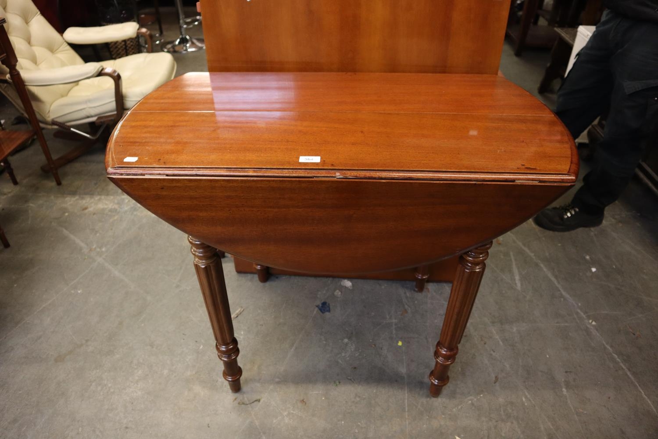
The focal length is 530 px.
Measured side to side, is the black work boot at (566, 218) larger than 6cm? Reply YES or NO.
YES

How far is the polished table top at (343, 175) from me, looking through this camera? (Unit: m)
Depth: 1.125m.

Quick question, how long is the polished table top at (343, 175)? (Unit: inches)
I'd guess 42.0in.

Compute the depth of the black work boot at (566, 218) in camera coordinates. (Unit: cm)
Around 209.4cm.

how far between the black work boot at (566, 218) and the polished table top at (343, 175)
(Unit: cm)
It's about 133.2cm.

